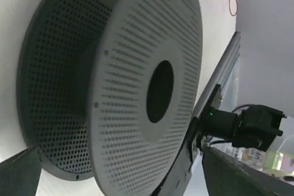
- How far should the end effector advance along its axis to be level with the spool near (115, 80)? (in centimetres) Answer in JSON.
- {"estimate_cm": 5.2}
